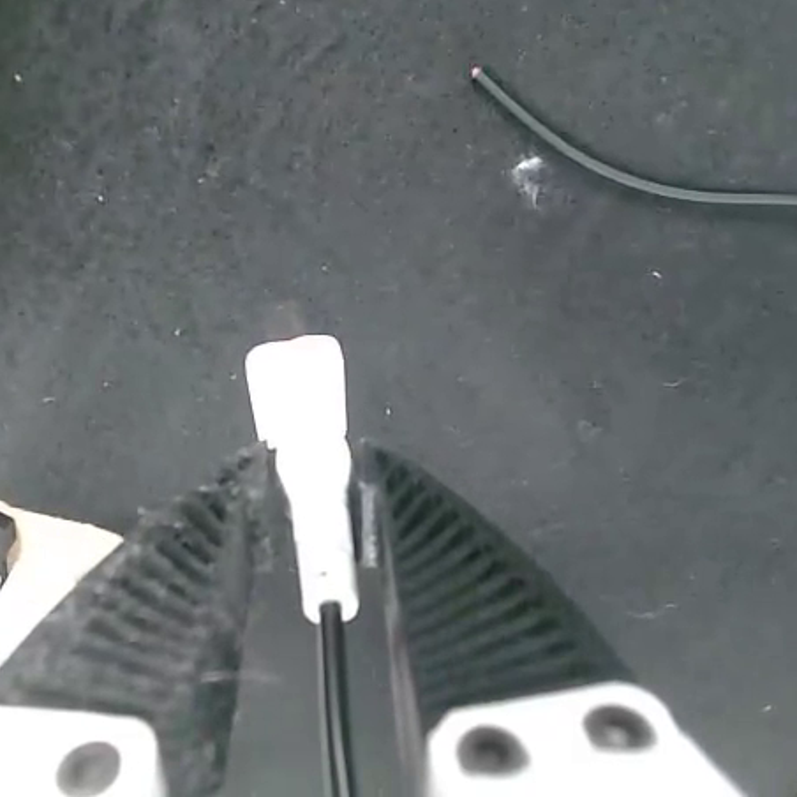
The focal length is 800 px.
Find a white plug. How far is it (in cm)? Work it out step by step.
Position in the image: (298, 390)
Edges: (292, 341), (322, 601)
Apparent size = √((322 − 292)² + (601 − 341)²) = 262 px
Real size ≈ 4.2 cm
Distance = focal length × real size / apparent size = 800 × 4.2 / 262 = 12.8 cm
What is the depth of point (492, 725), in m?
0.077
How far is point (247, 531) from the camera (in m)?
0.116
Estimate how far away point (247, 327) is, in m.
0.225
